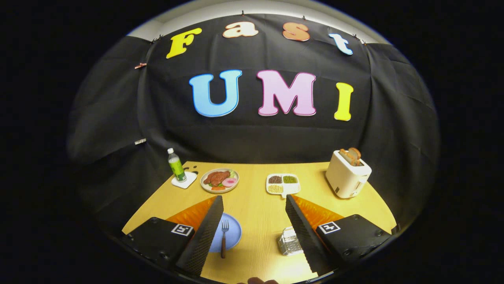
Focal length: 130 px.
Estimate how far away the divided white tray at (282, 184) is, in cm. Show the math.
True span ~ 16.1 cm
Edge pixels: (265, 185), (300, 185)
Apparent span = 300 - 265 = 35 px
Distance = focal length * true span / apparent span = 130 * 16.1 / 35 = 59.8 cm
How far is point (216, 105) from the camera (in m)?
0.670
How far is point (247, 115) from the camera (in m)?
0.695
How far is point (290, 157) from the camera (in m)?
0.794
